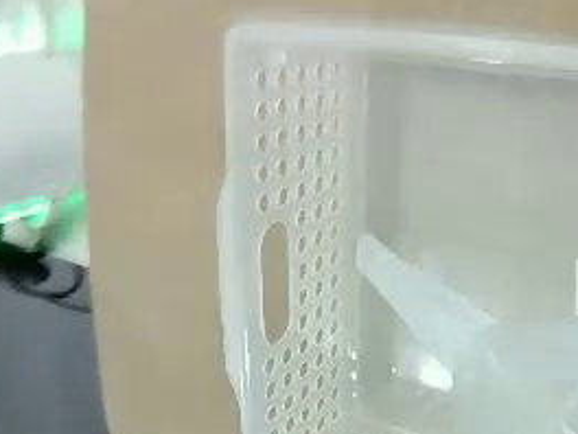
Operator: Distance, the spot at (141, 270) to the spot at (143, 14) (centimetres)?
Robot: 14.6 cm
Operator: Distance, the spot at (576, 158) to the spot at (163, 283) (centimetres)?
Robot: 24.8 cm
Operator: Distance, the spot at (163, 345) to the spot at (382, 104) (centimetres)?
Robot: 20.8 cm
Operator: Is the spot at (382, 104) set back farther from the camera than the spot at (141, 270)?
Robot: no
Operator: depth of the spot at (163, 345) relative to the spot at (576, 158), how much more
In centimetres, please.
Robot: 16.5 cm
